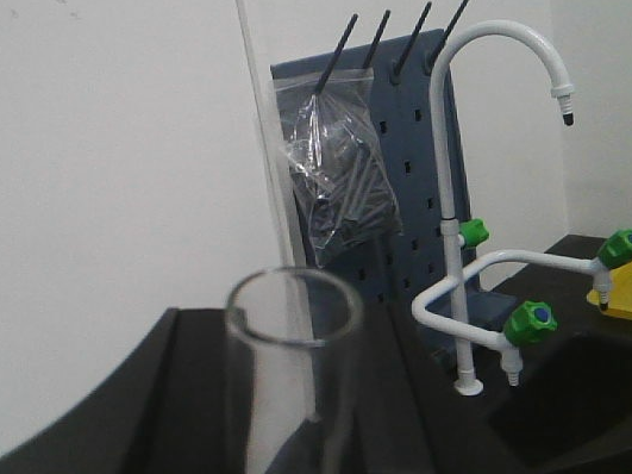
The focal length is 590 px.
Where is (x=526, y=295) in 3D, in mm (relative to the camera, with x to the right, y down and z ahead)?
(422, 117, 1225)

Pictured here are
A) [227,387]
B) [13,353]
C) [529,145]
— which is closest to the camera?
[227,387]

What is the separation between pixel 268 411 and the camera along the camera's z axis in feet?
0.30

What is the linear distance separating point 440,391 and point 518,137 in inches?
49.63

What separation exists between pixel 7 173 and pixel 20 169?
0.046 ft

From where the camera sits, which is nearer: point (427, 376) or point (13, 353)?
point (427, 376)

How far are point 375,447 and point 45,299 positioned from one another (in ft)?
2.10

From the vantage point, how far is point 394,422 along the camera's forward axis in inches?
3.40

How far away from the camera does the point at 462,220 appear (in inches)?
44.76

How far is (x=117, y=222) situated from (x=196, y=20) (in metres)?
0.28

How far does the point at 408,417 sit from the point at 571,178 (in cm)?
144.4

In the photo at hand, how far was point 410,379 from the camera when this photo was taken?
0.316 ft

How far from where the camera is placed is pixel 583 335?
1.07 metres

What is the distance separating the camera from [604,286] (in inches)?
34.67

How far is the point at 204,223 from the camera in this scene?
30.80 inches

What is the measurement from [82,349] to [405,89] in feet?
2.14

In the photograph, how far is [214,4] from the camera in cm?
76.3

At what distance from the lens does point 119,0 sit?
672 millimetres

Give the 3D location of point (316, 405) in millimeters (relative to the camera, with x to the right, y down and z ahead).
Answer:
(0, 25, 91)

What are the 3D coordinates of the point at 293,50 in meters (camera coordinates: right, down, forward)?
(-0.033, -0.276, 0.855)

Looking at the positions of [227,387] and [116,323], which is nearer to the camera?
[227,387]

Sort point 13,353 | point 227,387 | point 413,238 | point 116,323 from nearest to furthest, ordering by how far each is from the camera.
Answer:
point 227,387, point 13,353, point 116,323, point 413,238
